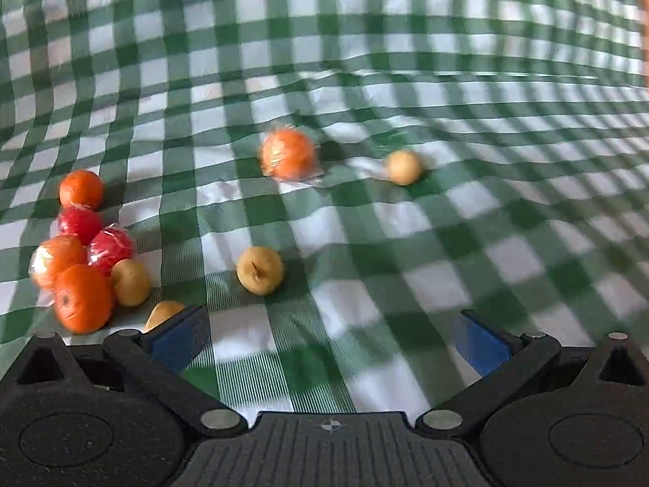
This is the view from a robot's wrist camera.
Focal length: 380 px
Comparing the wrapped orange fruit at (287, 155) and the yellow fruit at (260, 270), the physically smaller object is the yellow fruit.
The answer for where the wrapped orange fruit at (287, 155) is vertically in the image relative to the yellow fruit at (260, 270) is up.
